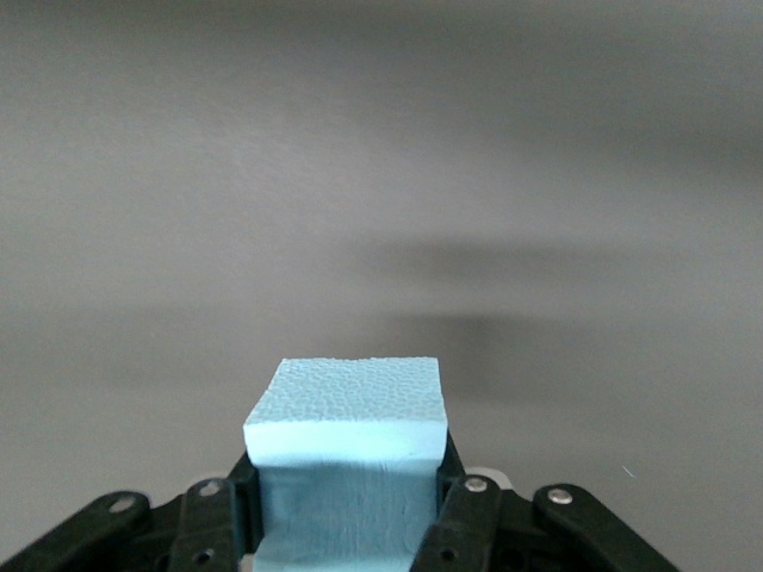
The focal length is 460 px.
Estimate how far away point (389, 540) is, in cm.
12.9
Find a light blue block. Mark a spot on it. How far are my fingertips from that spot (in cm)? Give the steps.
Where the fingertips would meet: at (356, 465), depth: about 16.4 cm
Light blue block: at (346, 435), depth: about 12.4 cm
Forward = object depth - fingertip depth = 12.4 - 16.4 = -4.0 cm
Right of the fingertips: about 0.0 cm
Down from the fingertips: about -2.3 cm
Straight-line distance = sqrt(forward^2 + right^2 + down^2) = sqrt((-4.0)^2 + 0.0^2 + (-2.3)^2) = 4.6 cm
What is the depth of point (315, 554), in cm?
12.9
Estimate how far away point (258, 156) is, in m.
0.347
